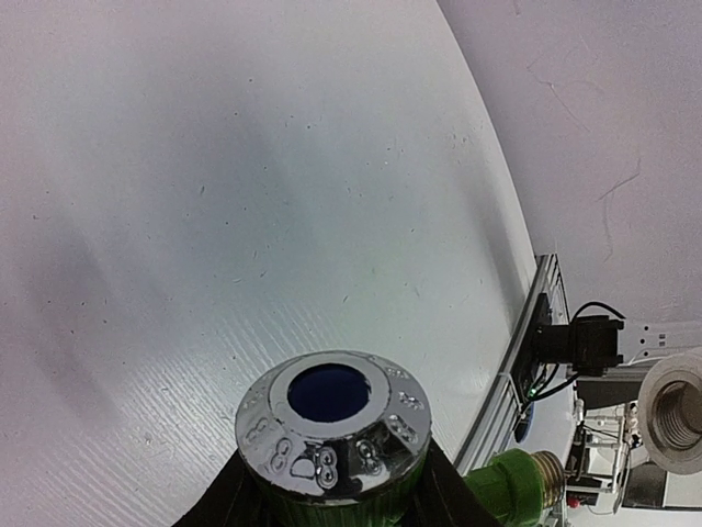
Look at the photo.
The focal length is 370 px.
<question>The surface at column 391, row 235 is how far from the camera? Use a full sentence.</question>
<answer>The surface at column 391, row 235 is at a depth of 322 millimetres.</answer>
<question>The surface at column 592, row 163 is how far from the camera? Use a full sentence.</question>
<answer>The surface at column 592, row 163 is at a depth of 499 millimetres.</answer>
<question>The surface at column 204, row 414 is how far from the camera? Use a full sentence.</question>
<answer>The surface at column 204, row 414 is at a depth of 189 millimetres.</answer>
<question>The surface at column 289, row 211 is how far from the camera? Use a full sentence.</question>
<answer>The surface at column 289, row 211 is at a depth of 247 millimetres.</answer>
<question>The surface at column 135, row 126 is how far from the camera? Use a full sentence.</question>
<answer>The surface at column 135, row 126 is at a depth of 176 millimetres.</answer>
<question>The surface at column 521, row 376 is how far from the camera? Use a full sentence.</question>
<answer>The surface at column 521, row 376 is at a depth of 478 millimetres.</answer>
